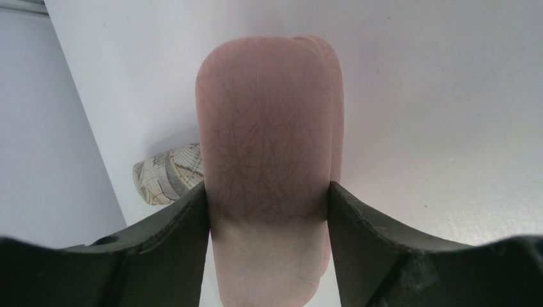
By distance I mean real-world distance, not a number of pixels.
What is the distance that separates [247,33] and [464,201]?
8.25 inches

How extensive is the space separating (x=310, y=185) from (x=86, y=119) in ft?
1.962

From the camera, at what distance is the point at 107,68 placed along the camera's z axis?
416 mm

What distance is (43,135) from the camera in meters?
0.506

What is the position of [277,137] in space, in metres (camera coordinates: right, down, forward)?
(0.002, -0.008, 0.118)

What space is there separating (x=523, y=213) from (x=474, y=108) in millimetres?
65

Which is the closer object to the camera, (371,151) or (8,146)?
(371,151)

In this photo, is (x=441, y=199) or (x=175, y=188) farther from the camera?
(x=175, y=188)

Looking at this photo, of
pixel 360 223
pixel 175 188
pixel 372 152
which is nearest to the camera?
pixel 360 223

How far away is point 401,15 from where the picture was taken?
16.9 centimetres

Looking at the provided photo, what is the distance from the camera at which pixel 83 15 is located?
0.429 metres

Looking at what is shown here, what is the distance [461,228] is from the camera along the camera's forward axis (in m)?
0.173

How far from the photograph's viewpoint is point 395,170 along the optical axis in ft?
0.625

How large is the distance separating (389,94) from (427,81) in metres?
0.023

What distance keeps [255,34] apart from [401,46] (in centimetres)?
12.2

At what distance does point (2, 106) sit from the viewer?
47.9 cm

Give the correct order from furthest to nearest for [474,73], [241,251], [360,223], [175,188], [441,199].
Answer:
[175,188] > [441,199] > [474,73] > [241,251] > [360,223]

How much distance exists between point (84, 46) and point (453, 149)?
0.538 metres

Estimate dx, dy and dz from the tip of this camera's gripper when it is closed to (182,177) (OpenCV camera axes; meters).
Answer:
(-0.093, 0.005, 0.138)

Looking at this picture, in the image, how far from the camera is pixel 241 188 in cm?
12.3

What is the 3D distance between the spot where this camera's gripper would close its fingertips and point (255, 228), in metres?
0.028

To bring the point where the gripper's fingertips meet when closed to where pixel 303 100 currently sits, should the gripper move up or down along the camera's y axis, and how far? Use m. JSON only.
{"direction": "up", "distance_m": 0.040}

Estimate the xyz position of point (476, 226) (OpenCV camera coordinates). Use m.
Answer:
(0.124, 0.044, 0.168)

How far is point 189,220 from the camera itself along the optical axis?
105 mm

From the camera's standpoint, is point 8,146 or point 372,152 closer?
point 372,152

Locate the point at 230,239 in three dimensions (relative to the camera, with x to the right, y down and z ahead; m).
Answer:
(-0.020, 0.039, 0.130)

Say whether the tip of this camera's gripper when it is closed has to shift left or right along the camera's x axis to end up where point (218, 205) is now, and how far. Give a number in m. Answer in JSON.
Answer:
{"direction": "left", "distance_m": 0.024}
